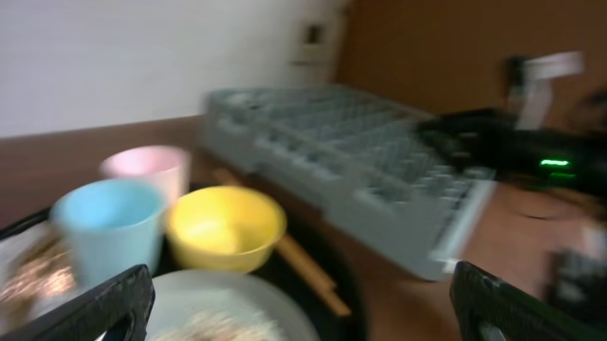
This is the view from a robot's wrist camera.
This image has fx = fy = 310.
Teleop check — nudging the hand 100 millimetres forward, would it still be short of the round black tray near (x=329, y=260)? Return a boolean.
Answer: true
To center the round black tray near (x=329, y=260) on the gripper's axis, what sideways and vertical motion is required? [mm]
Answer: Shift 30 millimetres right and 186 millimetres down.
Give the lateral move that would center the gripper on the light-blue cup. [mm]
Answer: About 188 millimetres left.
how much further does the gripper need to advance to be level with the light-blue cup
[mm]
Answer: It's 172 millimetres.
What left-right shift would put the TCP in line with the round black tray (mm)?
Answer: Close to 30 millimetres right.
